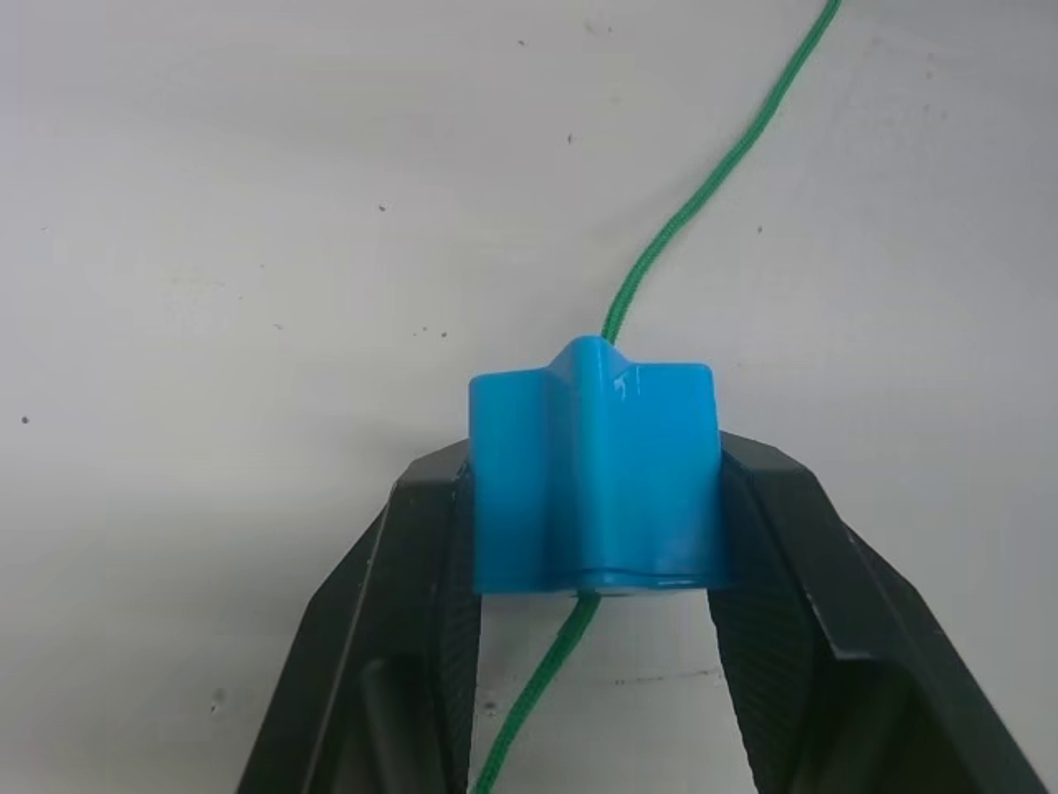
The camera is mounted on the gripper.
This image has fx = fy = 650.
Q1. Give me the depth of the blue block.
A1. approx. 8cm

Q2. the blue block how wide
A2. approx. 3cm

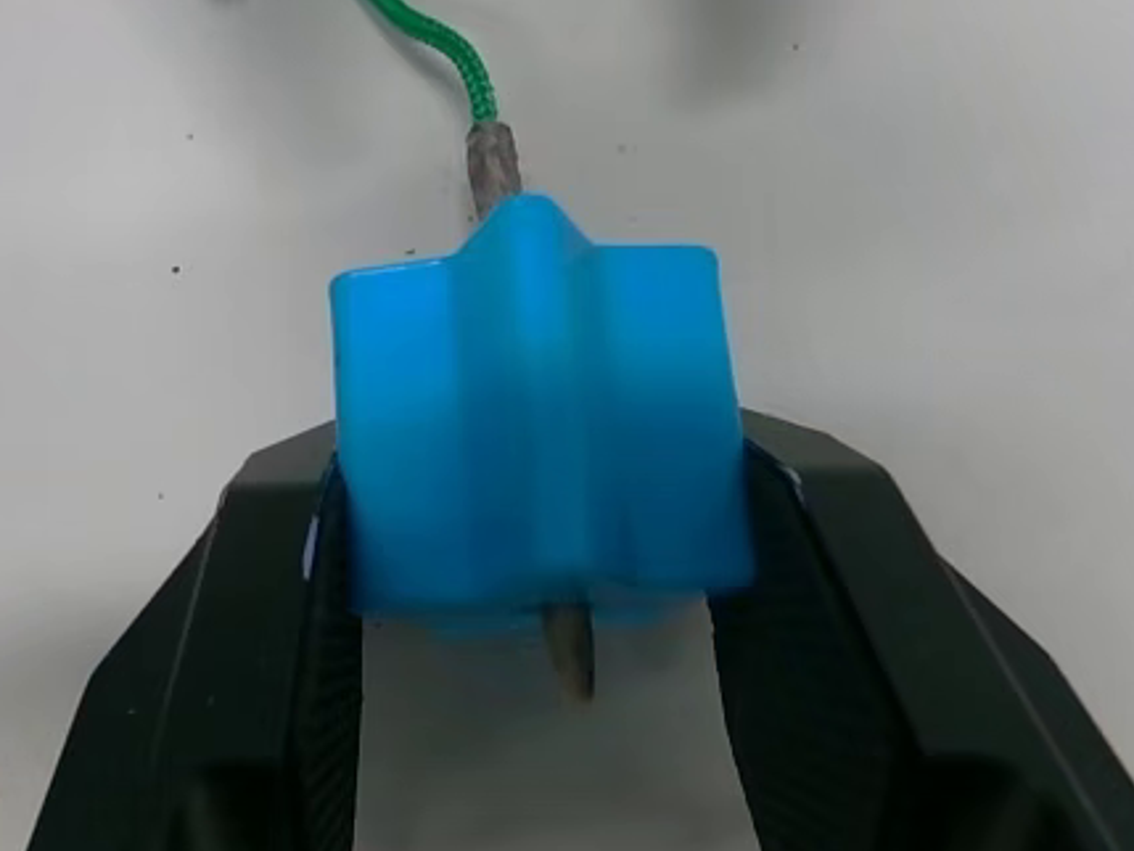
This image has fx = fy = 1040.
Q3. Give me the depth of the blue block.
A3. approx. 7cm

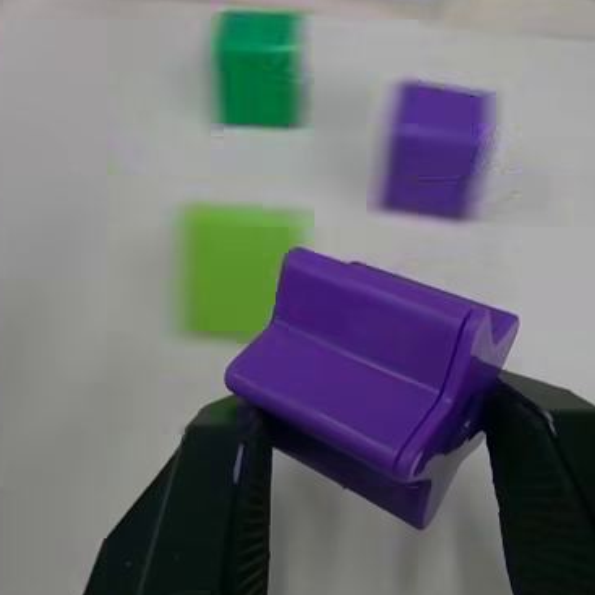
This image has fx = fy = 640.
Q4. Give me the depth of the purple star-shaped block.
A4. approx. 8cm

